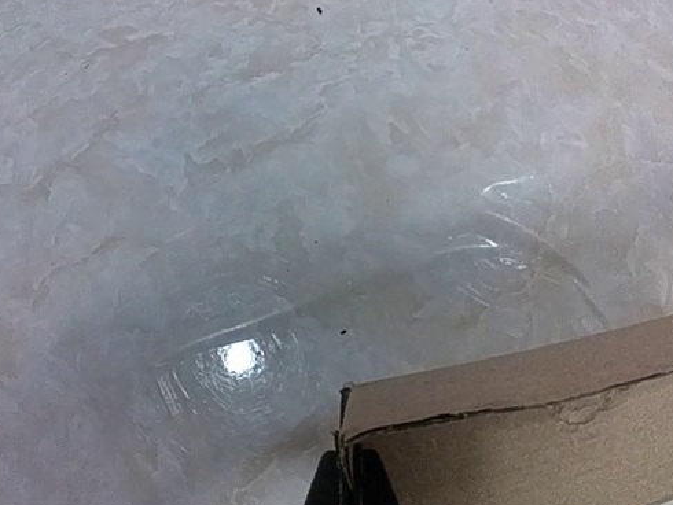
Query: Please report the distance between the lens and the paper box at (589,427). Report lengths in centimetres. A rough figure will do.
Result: 11 cm.
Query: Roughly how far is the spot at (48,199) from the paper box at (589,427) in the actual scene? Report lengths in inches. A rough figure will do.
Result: 10 in.
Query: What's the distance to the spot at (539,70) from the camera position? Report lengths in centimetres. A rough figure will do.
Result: 28 cm.
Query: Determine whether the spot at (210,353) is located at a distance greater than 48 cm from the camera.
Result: No.
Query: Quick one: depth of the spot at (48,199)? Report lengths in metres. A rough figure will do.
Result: 0.23 m.
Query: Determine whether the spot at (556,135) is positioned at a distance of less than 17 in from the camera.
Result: Yes.
